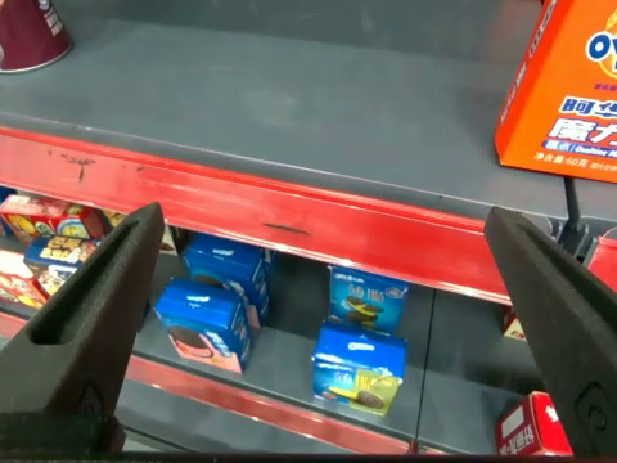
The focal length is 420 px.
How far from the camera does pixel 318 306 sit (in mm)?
615

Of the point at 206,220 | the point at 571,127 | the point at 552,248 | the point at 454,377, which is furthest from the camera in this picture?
the point at 454,377

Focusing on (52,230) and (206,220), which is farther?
(52,230)

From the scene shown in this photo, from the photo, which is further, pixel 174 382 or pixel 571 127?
pixel 174 382

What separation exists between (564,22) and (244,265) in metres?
0.430

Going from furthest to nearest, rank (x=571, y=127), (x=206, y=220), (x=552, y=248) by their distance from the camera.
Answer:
(x=206, y=220), (x=571, y=127), (x=552, y=248)

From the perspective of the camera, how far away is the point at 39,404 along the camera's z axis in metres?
0.062

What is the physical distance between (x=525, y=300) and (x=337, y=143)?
0.482ft

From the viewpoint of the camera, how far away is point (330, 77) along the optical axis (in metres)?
0.272

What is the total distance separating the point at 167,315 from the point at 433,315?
1.227ft

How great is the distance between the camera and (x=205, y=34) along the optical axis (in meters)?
0.319

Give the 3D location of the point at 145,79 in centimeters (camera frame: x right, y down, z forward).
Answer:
(-11.1, -10.4, 28.3)

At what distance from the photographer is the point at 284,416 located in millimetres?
552

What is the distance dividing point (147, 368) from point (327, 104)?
498mm

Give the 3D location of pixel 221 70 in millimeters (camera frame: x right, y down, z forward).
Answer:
(-59, -110, 285)

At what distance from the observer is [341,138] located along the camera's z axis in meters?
0.233

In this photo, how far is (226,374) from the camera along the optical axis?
55.9 centimetres

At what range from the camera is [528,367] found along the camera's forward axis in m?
0.572

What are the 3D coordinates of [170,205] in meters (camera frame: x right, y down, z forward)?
(-0.081, -0.015, 0.244)

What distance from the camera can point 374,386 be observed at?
1.501ft

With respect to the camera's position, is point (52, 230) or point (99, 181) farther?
point (52, 230)

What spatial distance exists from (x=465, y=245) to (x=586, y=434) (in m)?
0.124

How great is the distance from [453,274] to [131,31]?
0.304 metres
